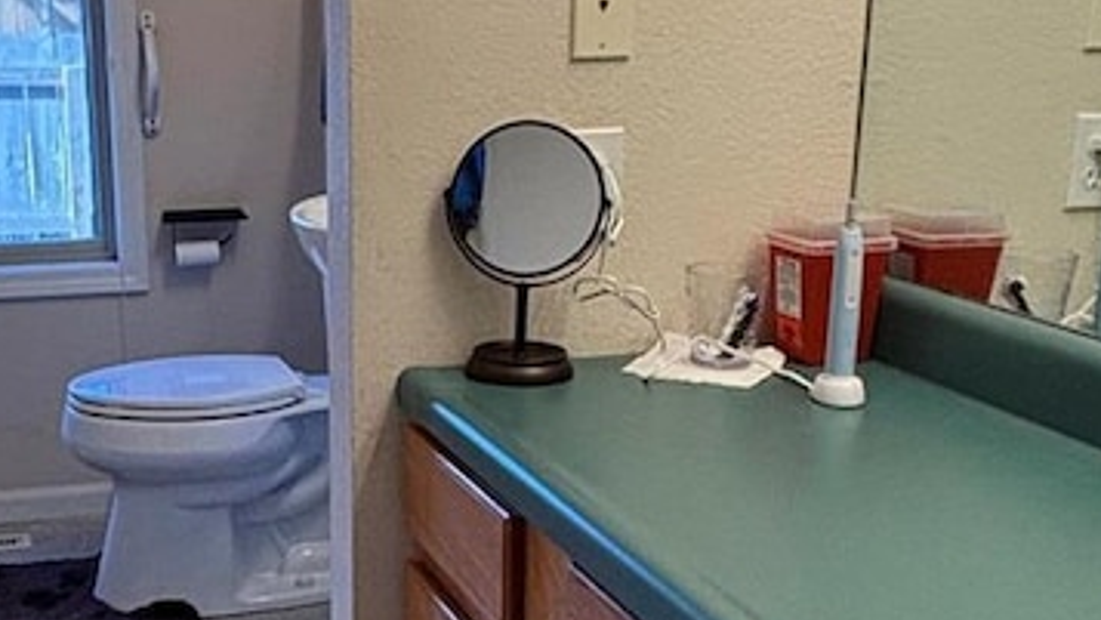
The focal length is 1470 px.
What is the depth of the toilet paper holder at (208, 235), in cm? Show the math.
Opposite edges: (159, 224), (245, 224)
True size ~ 20.8 cm
Apparent size = 245 - 159 = 86 px
Depth = focal length * true size / apparent size = 1470 * 20.8 / 86 = 355.5 cm
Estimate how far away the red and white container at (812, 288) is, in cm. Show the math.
Opposite edges: (812, 224), (812, 372)
True size ~ 16.8 cm
Apparent size = 372 - 224 = 148 px
Depth = focal length * true size / apparent size = 1470 * 16.8 / 148 = 166.9 cm
